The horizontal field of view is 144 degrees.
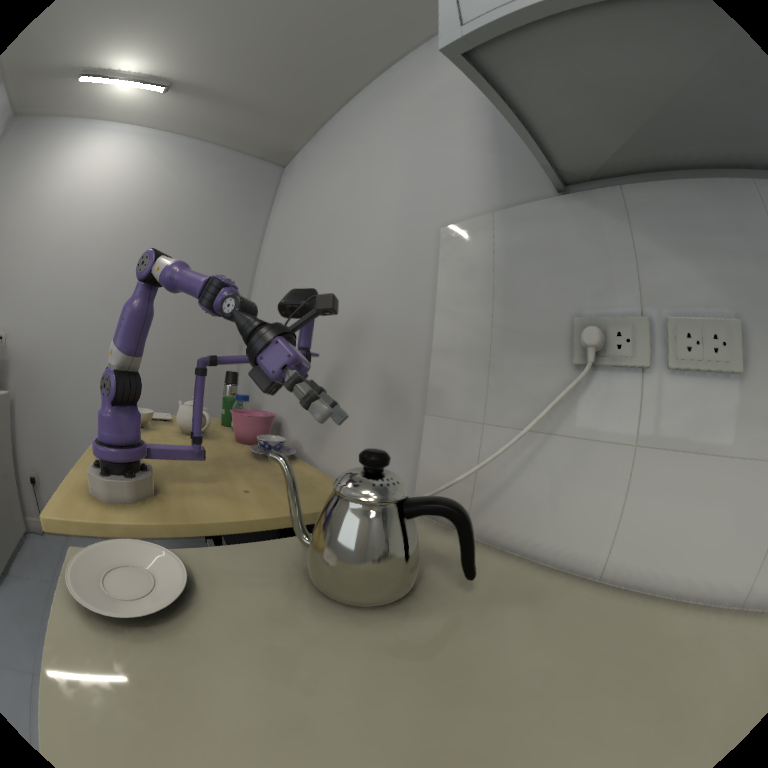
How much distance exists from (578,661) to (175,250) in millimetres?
2157

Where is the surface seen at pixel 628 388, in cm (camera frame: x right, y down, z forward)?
(33.0, 0.6, 31.8)

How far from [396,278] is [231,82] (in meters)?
1.603

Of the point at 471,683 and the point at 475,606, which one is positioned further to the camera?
the point at 475,606

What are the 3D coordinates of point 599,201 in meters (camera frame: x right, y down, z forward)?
(0.347, -0.294, 0.341)

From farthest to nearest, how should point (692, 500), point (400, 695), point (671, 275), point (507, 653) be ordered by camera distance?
point (671, 275)
point (692, 500)
point (507, 653)
point (400, 695)

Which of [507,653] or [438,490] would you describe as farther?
[438,490]

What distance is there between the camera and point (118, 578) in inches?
7.57

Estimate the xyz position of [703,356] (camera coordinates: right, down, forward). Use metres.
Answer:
(0.401, -0.034, 0.229)

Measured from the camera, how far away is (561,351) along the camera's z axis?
40.0 cm

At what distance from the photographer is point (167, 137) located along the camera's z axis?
1.160 metres

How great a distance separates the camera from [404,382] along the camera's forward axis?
2.156 ft

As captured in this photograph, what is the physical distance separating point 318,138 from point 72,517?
1981 millimetres

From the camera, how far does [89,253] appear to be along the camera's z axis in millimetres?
1023

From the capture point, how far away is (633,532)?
0.918 ft

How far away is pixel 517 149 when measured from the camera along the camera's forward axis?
18.10 inches

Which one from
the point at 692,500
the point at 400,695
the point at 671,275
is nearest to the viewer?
the point at 400,695

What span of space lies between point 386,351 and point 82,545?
2.024 m

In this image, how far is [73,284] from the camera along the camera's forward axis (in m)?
0.986

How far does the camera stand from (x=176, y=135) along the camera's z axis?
1.196m

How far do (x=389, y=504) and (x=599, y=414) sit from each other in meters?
0.308

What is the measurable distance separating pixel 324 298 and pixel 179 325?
1.585 m

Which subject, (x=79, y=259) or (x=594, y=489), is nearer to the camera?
(x=594, y=489)
